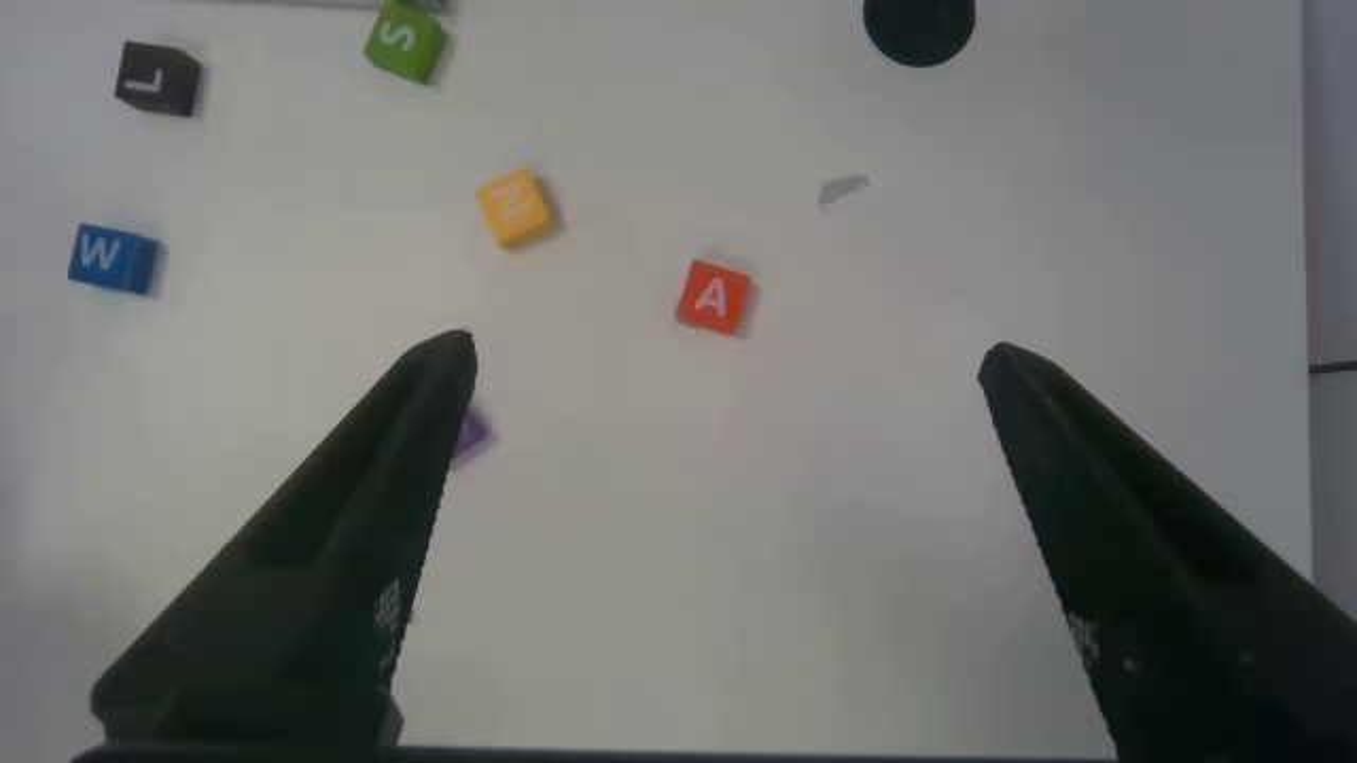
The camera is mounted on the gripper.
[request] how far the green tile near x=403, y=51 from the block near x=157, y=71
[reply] 0.124 metres.
